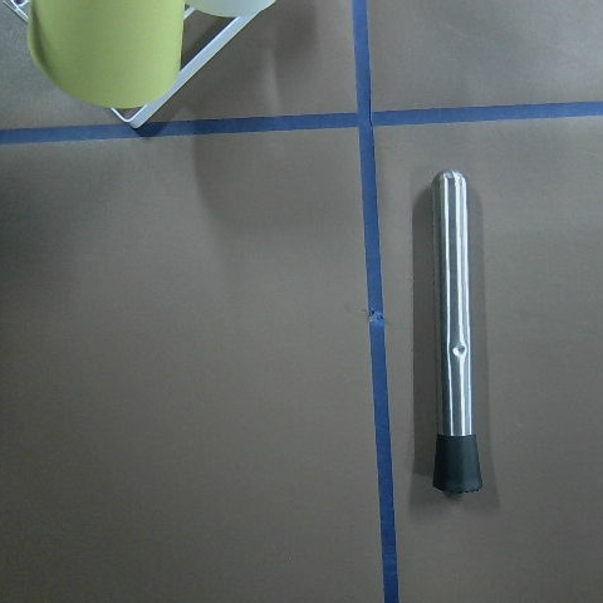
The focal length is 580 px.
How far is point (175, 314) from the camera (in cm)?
39.0
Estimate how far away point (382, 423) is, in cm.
39.3
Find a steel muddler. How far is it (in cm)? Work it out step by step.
Location: (456, 339)
Edges: (456, 171), (457, 494)
Size in pixels = √((457 - 456)² + (494 - 171)²) = 323 px
True size ≈ 20.6 cm
Distance = focal length × true size / size in pixels = 580 × 20.6 / 323 = 37.0 cm
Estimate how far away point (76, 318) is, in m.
0.388
